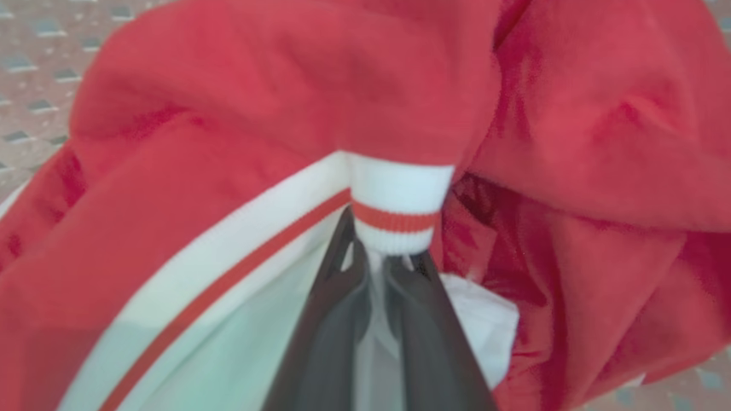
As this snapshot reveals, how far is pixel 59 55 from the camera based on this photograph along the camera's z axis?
0.11 meters

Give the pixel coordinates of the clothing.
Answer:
(611,150)

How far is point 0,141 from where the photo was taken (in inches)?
4.53

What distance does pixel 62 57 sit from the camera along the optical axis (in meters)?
0.11

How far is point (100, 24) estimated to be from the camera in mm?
110

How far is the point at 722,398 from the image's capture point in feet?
0.39
